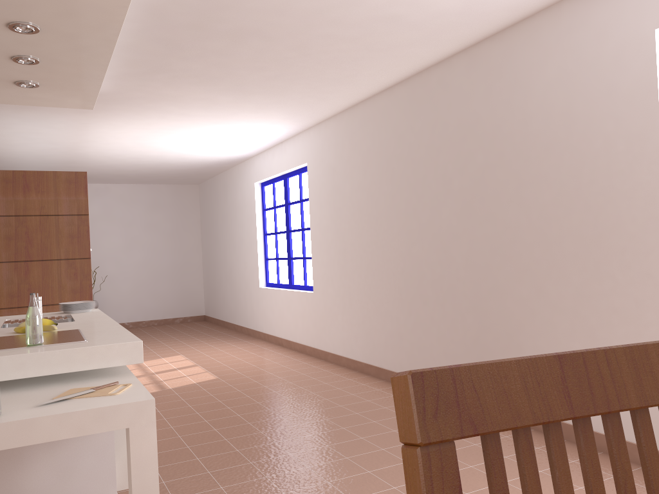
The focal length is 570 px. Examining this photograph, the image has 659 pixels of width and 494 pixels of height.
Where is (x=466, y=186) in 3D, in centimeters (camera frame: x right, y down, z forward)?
(95, -42, 398)

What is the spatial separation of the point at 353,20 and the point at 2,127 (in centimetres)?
390

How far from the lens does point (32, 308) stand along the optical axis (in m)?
2.54

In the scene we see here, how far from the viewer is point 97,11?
8.96 feet

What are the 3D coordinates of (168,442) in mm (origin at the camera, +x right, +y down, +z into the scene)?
(-1011, 1234, 3594)

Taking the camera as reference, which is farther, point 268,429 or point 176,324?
point 176,324

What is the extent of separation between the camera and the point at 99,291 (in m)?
9.66

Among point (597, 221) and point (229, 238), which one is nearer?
point (597, 221)

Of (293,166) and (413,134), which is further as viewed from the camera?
(293,166)

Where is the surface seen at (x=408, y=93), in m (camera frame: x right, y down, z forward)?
(0.63, -1.22, 4.54)

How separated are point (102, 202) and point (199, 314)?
2.58 metres

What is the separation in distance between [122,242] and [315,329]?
5.06 metres

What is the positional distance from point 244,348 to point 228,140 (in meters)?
2.55

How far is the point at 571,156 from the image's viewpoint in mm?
3188

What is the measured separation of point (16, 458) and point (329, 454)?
161 cm

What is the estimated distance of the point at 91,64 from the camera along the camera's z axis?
11.4 feet

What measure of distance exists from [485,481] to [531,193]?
5.52 feet

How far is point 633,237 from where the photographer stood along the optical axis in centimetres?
288

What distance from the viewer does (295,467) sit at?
308 cm

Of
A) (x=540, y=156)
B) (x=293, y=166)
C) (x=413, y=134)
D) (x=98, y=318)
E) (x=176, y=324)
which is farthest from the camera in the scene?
(x=176, y=324)

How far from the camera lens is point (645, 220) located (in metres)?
2.82

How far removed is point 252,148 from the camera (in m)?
7.21

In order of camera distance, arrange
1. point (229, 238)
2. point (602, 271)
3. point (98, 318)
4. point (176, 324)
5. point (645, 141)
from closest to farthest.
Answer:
point (645, 141), point (602, 271), point (98, 318), point (229, 238), point (176, 324)
